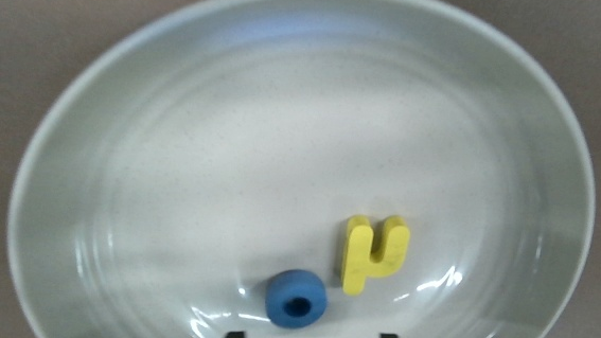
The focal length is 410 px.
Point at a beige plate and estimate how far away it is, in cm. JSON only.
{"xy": [510, 140], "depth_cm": 14.4}
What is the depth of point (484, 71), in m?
0.125
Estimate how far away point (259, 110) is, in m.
0.133
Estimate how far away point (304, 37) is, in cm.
11.8
